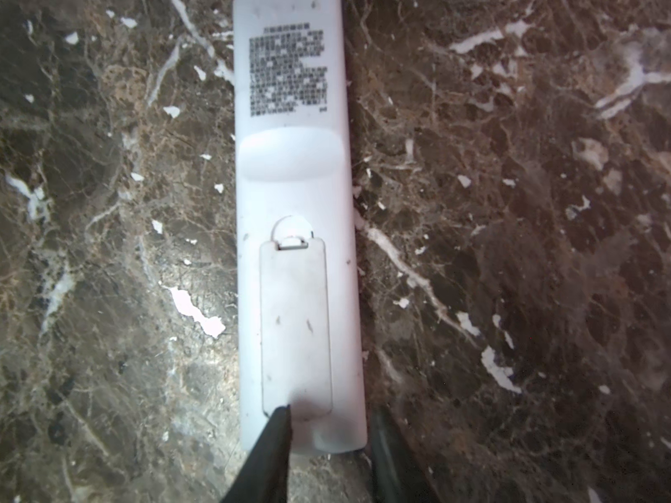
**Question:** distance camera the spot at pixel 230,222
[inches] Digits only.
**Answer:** 5.2

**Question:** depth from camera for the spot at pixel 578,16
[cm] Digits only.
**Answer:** 14.4

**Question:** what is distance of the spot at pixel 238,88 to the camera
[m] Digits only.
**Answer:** 0.121

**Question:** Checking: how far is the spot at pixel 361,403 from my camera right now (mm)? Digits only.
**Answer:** 104

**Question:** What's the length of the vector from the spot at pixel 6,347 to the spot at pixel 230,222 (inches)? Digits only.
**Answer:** 4.6

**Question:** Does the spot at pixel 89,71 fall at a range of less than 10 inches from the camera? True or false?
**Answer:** True

